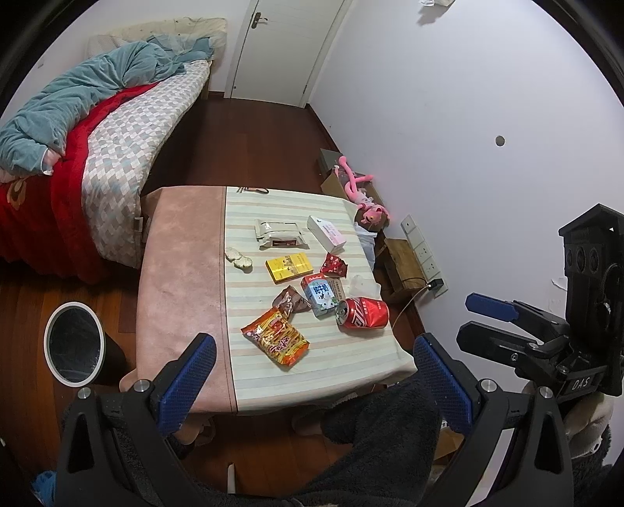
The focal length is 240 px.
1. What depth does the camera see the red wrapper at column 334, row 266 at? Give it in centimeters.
approximately 51.4 cm
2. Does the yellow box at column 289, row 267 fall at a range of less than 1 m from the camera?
yep
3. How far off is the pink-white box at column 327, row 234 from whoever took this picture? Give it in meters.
approximately 0.544 m
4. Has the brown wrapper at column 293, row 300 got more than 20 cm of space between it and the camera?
yep
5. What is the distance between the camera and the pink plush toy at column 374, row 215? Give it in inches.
approximately 50.6 in
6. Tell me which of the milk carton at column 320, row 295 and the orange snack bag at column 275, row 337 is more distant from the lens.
the milk carton
